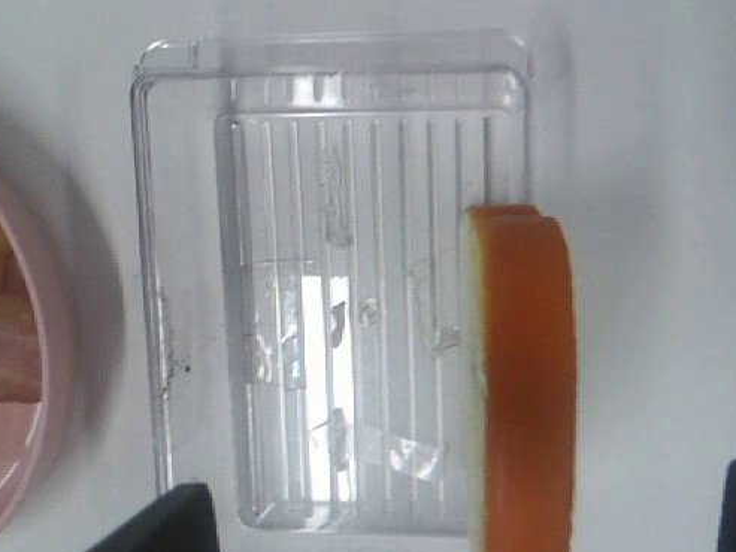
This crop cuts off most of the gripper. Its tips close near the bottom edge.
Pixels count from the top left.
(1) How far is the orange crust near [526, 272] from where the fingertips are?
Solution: 0.062 meters
